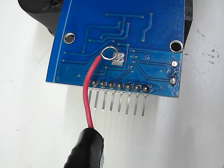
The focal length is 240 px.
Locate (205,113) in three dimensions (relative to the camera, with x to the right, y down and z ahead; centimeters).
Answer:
(8.2, 2.7, 21.2)

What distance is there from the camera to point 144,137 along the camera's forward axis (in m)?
0.22

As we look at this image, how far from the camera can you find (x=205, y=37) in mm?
225

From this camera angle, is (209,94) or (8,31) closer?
(209,94)

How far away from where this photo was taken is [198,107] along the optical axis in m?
0.21

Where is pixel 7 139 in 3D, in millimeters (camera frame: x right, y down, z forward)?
(-128, 63, 243)

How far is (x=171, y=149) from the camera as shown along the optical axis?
0.21m

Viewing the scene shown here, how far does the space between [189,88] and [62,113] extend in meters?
0.13

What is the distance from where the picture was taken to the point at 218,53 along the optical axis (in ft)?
0.72

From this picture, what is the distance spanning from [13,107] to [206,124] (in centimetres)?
20.5

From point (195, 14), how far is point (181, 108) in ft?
0.32

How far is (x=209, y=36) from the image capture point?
0.22 meters

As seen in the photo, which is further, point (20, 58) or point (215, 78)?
point (20, 58)

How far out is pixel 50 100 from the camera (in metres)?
0.24

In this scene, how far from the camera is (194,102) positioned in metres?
0.22

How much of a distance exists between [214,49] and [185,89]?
0.169 ft

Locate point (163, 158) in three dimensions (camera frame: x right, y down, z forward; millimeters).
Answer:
(42, 68, 211)

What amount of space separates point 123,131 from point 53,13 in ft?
0.40

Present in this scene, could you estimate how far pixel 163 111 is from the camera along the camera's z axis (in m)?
0.22
